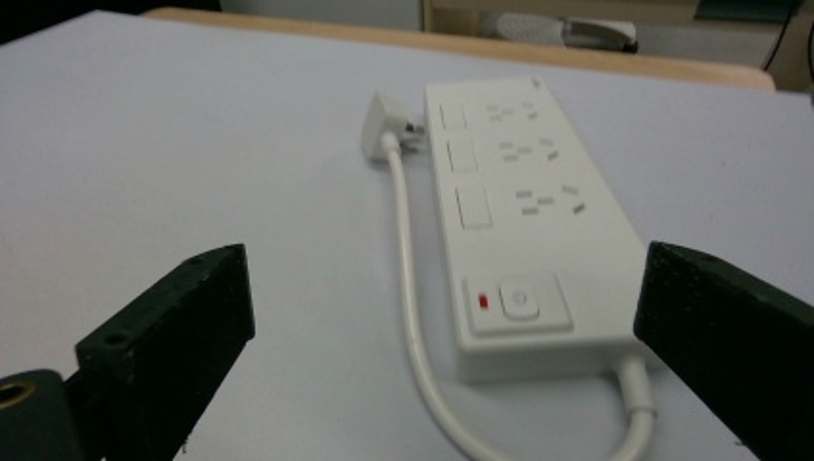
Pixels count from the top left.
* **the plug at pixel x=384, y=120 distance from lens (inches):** 10.0
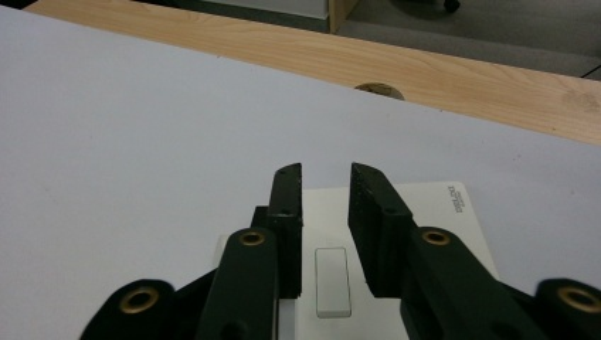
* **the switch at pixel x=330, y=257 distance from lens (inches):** 5.5
